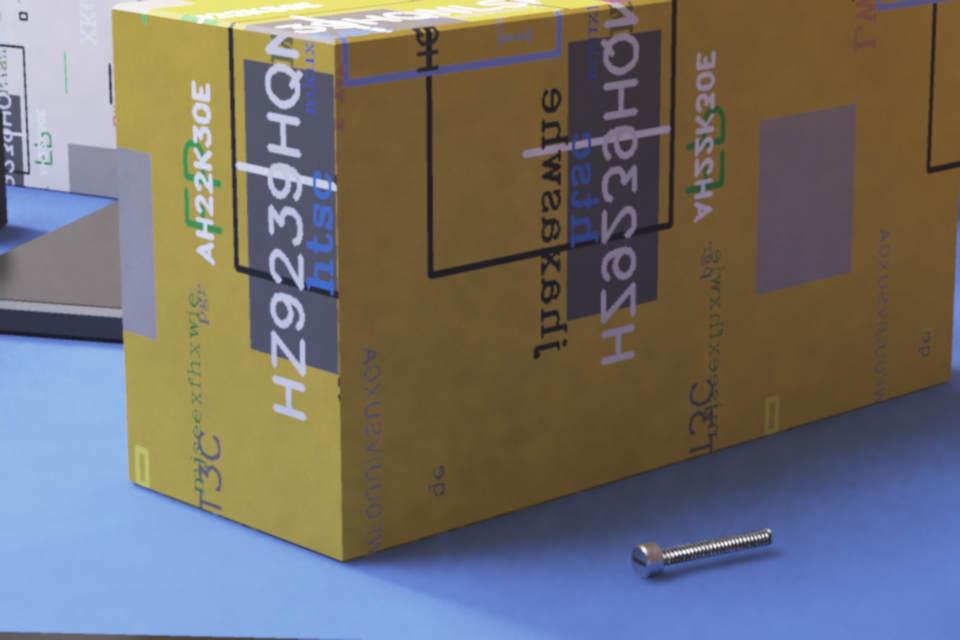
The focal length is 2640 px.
What is the Euclidean distance between the box located at 516,244 and the spot at pixel 286,256? In millimeters, please. Leave out the unit.
42
Estimate depth: the box located at 516,244. In millimeters, please. Leave out the unit.
457
What's the depth to the bolt located at 658,558? In millimeters, please. Leave out the unit.
434
How much distance separates the camera from the spot at pixel 40,9? In millimeters, please. Leave out the unit.
738
between the spot at pixel 36,145 and the spot at pixel 286,256 which is further from camera
spot at pixel 36,145
depth from camera for the spot at pixel 649,67
In millimeters, please. Leave out the unit.
472
How far would I have to move to get from the bolt located at 658,558 to the spot at pixel 649,67 in a straight line? In millimeters, please. Leave out the unit.
93
